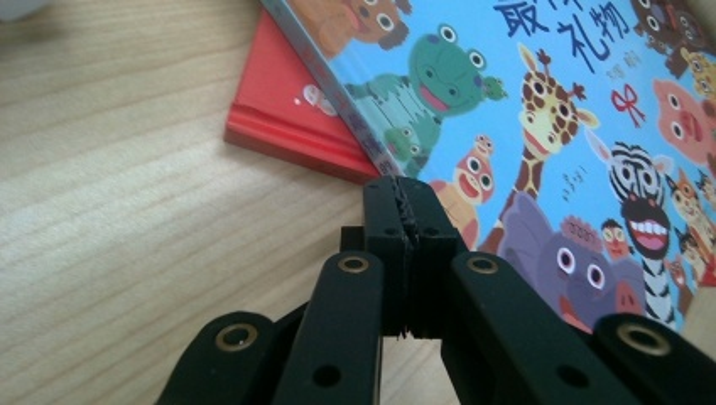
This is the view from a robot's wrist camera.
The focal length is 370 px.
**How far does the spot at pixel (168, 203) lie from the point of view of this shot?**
Around 0.100 m

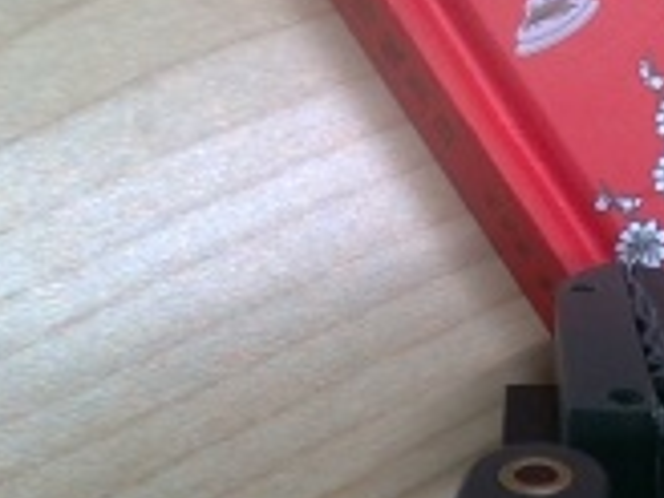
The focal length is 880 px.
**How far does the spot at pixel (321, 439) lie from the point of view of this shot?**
Around 0.101 m

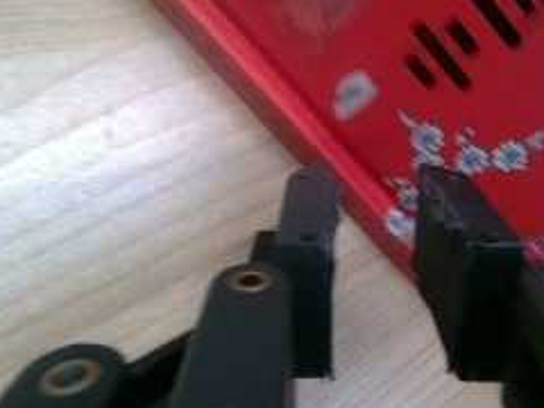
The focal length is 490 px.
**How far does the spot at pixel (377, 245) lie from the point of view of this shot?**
Around 0.136 m

